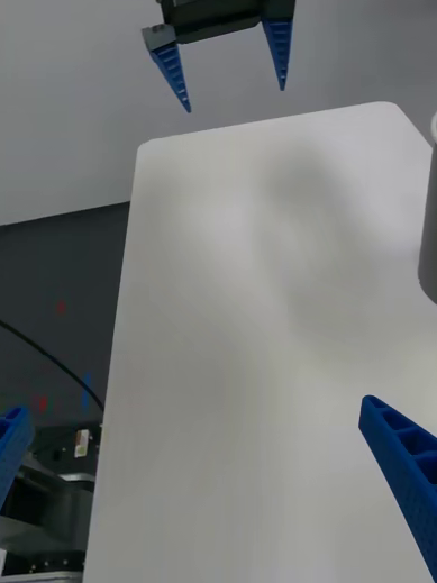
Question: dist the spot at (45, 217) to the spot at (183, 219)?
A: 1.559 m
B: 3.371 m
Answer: A

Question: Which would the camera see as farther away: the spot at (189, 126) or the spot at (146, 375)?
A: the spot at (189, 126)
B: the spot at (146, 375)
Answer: A

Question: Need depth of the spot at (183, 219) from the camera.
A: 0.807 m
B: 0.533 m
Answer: A

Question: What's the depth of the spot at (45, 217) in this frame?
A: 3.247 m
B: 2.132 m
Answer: B

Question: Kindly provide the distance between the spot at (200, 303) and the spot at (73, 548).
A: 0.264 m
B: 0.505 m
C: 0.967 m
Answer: B

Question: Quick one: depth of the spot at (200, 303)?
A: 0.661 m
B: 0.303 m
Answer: A

